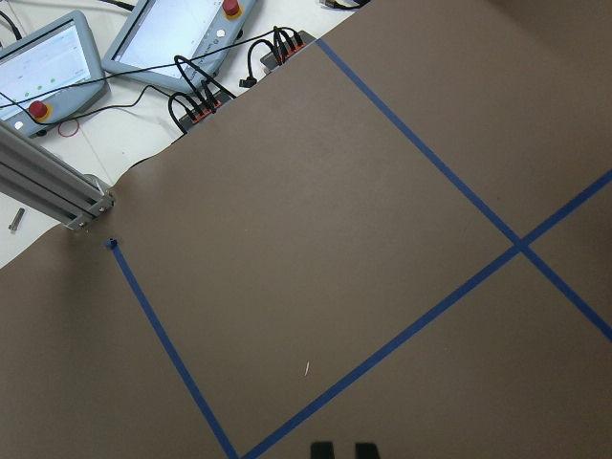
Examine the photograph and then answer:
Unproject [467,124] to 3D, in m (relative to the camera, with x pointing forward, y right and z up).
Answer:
(0.553, 0.200, 0.129)

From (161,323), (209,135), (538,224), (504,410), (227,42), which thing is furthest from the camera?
(227,42)

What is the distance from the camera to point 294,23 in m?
0.786

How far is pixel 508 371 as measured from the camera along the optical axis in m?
0.453

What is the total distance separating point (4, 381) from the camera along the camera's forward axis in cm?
56.0

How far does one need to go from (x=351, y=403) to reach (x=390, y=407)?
0.041 meters

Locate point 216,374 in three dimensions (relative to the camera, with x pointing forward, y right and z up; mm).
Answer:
(511, -105, -169)

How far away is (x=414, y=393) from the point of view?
46.4 cm

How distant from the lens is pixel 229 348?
51.8cm

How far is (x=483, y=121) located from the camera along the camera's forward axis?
1.802ft

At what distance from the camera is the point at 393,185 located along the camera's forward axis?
545 mm

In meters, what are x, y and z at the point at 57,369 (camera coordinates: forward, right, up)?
(0.551, -0.311, -0.177)

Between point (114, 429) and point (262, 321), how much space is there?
21.1 centimetres

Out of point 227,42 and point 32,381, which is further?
point 227,42

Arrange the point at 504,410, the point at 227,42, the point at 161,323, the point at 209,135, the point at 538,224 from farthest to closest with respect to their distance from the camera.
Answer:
the point at 227,42, the point at 209,135, the point at 161,323, the point at 538,224, the point at 504,410

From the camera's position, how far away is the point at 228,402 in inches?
19.61

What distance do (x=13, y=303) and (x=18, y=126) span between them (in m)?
0.369

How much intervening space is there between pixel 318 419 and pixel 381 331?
115 mm

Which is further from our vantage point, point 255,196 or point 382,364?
point 255,196

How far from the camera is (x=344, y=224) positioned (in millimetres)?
541

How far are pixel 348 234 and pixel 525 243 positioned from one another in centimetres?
19.8

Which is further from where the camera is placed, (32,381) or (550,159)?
(32,381)

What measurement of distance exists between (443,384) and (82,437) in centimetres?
41.7
